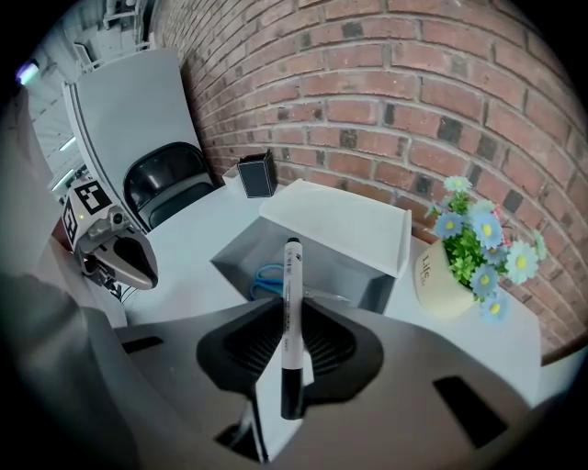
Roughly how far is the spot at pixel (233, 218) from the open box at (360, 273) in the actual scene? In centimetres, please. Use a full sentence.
The estimated distance from the open box at (360, 273) to the spot at pixel (233, 218) is 33.8 cm.
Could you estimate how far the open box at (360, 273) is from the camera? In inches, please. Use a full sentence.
The camera is separated from the open box at (360, 273) by 8.1 in.
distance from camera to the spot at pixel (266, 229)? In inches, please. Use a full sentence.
The spot at pixel (266, 229) appears at a camera distance of 10.4 in.
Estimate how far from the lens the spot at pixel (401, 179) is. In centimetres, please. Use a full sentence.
The spot at pixel (401, 179) lies at roughly 23.9 cm from the camera.
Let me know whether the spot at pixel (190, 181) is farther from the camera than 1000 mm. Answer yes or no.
No.
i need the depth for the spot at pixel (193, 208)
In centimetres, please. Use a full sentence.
Along the camera's viewing axis, the spot at pixel (193, 208) is 43.9 cm out.
